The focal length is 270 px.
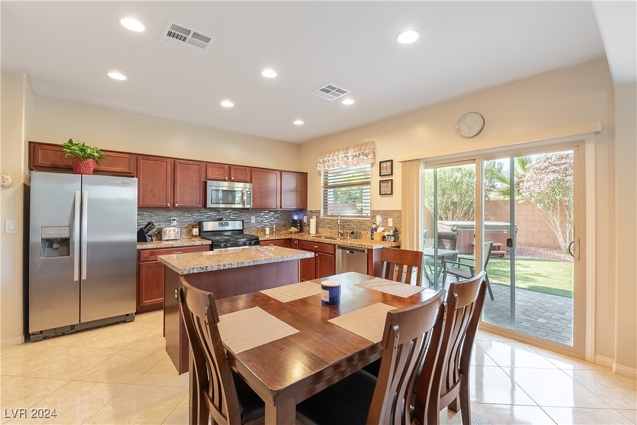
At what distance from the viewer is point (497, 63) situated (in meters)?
2.51

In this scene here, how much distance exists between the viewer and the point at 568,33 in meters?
2.08

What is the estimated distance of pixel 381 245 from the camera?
3.74 metres

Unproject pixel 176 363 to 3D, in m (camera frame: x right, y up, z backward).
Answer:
(-1.21, -1.29, -2.29)

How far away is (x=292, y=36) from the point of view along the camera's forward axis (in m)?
2.15

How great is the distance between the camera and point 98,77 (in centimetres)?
284

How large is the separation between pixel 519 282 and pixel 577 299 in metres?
0.48

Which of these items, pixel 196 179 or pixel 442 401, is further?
pixel 196 179

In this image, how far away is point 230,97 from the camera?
131 inches

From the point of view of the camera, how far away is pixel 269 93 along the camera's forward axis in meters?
3.24

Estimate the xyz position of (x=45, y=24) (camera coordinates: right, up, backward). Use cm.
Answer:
(-207, 142, -204)

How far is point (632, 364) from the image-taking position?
2219 millimetres

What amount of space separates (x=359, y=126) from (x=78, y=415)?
14.9 feet

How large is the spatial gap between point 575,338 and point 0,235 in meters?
5.64

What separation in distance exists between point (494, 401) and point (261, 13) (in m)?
3.25

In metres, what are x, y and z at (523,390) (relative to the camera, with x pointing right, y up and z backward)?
(1.59, -1.37, -2.08)

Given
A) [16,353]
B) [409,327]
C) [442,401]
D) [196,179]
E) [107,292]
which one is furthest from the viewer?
[196,179]

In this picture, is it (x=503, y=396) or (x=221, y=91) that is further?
(x=221, y=91)

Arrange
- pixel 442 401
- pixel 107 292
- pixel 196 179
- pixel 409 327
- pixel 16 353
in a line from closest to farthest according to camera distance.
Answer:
pixel 409 327, pixel 442 401, pixel 16 353, pixel 107 292, pixel 196 179

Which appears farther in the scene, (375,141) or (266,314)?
(375,141)

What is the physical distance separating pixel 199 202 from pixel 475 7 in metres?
4.04

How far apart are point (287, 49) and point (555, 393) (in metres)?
3.48

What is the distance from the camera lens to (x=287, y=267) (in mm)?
2699
